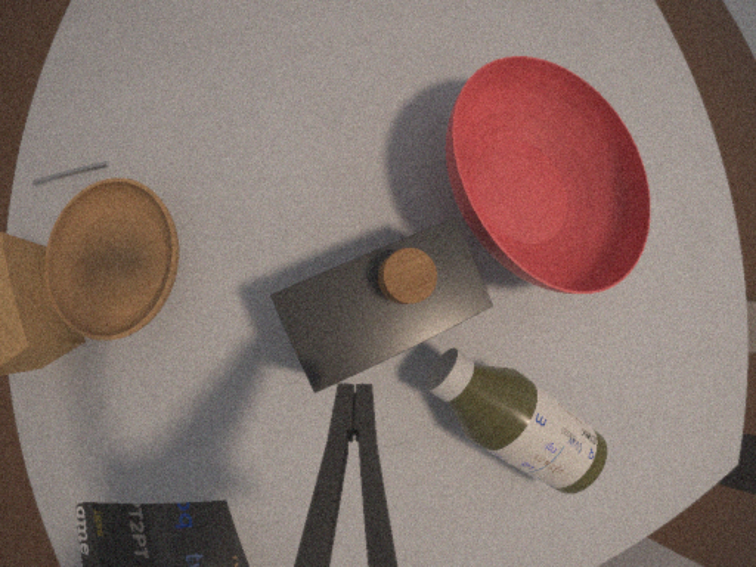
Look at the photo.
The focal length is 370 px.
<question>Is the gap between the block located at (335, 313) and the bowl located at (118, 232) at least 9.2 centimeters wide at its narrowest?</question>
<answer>No.</answer>
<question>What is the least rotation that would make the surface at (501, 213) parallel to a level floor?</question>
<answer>0°.</answer>
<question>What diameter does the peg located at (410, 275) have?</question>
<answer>2.5 centimeters.</answer>
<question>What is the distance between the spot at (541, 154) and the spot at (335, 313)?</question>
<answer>21.5 centimeters.</answer>
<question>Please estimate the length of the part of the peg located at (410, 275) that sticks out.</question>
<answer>1.3 centimeters.</answer>
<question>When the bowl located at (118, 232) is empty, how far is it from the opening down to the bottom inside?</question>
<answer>2.0 centimeters.</answer>
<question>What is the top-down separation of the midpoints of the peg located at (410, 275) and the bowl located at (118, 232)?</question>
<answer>17.4 centimeters.</answer>
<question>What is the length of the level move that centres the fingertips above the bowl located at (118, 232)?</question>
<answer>15.7 centimeters.</answer>
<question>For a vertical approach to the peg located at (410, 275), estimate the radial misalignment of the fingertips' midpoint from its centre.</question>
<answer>5.5 centimeters.</answer>
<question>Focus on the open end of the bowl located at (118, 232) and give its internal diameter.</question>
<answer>9.5 centimeters.</answer>
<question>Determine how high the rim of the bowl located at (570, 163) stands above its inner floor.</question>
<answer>5.7 centimeters.</answer>
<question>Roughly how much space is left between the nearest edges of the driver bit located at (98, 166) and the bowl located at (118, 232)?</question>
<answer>2.8 centimeters.</answer>
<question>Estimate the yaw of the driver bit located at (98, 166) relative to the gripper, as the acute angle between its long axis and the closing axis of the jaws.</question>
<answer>7°.</answer>
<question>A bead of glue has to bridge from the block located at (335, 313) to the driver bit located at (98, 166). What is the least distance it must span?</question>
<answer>16.1 centimeters.</answer>
